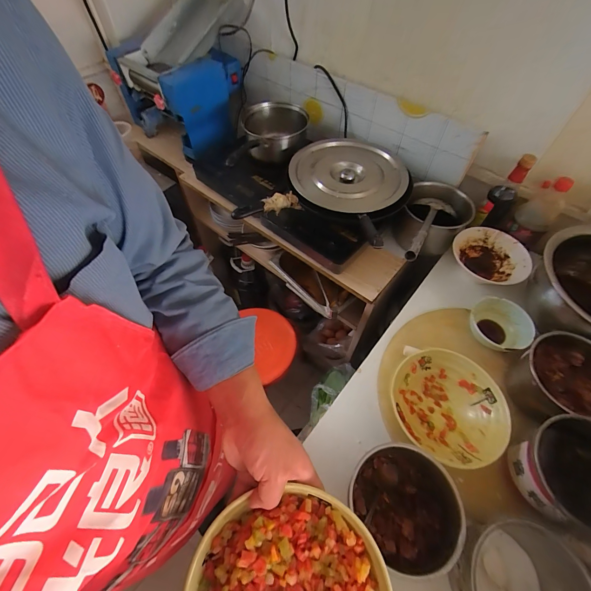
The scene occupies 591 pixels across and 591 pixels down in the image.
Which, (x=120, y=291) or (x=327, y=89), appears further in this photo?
(x=327, y=89)

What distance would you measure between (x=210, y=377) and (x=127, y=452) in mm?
113

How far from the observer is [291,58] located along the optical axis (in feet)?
2.755

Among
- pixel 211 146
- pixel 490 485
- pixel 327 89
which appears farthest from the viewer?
pixel 211 146

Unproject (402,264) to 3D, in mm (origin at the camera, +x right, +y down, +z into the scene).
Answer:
(273, -79, 779)

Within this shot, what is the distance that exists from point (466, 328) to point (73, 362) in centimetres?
67.6

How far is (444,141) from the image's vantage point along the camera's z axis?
0.703 m

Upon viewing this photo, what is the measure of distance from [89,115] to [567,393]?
2.370 feet

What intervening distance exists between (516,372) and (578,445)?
13.4 cm

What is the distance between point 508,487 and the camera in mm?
496

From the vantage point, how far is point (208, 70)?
87.4cm

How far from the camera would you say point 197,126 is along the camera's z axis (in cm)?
97.9

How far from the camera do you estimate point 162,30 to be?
88.5cm

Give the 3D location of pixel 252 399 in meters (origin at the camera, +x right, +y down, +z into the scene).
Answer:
(-0.045, 0.109, 0.319)

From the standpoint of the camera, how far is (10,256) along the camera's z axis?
0.149 m

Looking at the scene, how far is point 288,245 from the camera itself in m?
0.788

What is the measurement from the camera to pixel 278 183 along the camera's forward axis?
82.6 centimetres

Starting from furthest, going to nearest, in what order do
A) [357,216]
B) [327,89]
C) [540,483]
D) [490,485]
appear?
[327,89], [357,216], [490,485], [540,483]

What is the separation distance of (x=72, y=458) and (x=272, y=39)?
42.14 inches

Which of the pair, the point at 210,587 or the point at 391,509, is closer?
the point at 210,587

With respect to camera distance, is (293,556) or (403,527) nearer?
(293,556)

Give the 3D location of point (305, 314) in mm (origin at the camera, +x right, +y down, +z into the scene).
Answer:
(39, 77, 1243)

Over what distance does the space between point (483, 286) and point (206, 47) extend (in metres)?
0.994
